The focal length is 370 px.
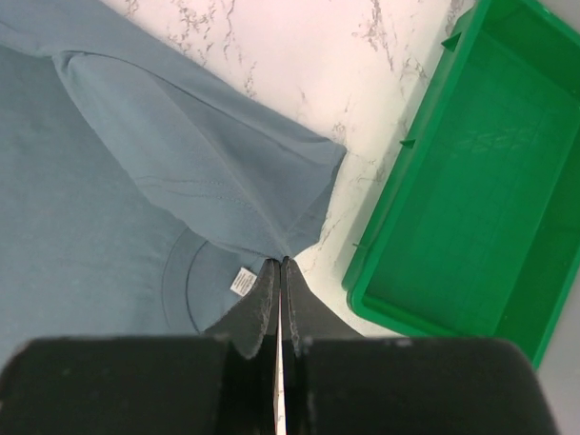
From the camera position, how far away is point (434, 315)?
44.3cm

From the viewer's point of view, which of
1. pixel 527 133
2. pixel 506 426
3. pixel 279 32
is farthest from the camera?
pixel 527 133

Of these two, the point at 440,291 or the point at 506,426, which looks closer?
the point at 506,426

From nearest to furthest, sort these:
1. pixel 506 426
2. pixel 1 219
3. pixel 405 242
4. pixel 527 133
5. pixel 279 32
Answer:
pixel 506 426 < pixel 1 219 < pixel 279 32 < pixel 405 242 < pixel 527 133

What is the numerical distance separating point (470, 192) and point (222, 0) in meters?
0.348

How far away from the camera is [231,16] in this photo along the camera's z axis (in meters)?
0.365

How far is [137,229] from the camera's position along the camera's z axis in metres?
0.355

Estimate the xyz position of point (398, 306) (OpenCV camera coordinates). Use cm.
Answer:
(12.4, 10.3, 42.7)

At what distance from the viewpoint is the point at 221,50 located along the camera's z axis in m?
0.365

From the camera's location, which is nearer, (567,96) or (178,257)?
(178,257)

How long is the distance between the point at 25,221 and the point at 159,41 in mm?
205

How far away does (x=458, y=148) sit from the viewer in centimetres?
44.0

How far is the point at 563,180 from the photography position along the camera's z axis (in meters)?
0.473

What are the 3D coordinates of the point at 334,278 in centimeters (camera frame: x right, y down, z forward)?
(4.9, 6.7, 41.2)

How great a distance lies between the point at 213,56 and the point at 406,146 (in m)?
0.221

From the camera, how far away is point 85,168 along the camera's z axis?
0.340 m

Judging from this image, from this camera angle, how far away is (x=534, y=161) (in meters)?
0.469

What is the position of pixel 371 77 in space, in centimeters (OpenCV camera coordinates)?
(9.0, -15.4, 40.8)

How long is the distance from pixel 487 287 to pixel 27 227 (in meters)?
0.505

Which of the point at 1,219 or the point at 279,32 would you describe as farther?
the point at 279,32

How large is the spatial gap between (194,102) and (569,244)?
445 mm

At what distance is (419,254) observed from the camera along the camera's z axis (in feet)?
1.424

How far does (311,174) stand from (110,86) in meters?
0.198
